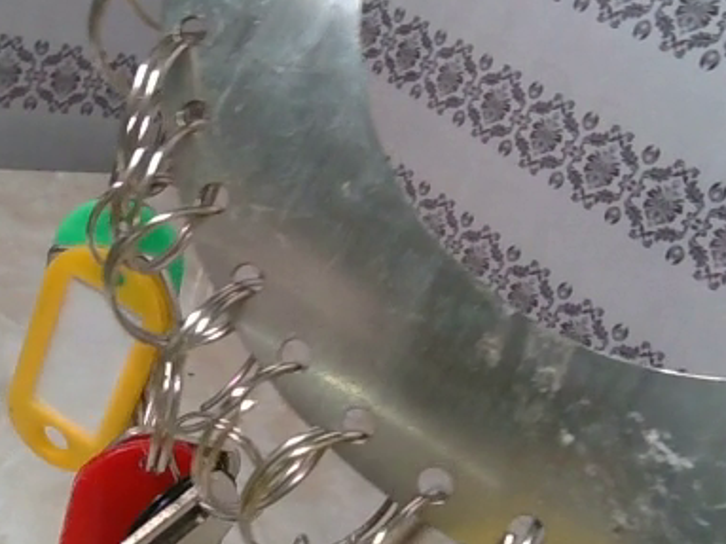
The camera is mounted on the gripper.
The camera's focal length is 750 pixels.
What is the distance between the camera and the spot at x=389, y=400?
~10.9 centimeters
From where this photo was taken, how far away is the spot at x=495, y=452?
~10.6 centimeters
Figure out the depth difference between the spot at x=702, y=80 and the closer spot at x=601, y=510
~48.7 centimeters
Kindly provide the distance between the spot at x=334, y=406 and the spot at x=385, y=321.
~1.5 centimeters
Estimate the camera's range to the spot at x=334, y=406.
~11.1 centimeters
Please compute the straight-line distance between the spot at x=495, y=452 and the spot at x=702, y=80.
~56.6 centimeters
